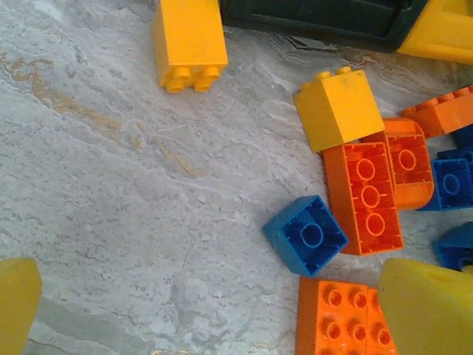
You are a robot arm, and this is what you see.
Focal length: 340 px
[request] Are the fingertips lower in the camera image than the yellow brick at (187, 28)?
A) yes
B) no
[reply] A
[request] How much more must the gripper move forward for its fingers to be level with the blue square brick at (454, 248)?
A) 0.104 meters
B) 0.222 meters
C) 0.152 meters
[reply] A
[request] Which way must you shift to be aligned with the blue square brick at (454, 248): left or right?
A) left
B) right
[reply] B
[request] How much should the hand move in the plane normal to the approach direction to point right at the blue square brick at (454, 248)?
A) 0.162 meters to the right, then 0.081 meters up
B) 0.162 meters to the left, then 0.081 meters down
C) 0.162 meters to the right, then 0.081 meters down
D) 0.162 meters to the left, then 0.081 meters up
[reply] C
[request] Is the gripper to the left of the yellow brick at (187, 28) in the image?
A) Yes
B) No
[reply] B
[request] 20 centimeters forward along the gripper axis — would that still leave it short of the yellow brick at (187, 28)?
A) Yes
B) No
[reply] B
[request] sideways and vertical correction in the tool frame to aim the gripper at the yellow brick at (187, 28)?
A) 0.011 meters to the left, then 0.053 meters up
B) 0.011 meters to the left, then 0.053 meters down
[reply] A
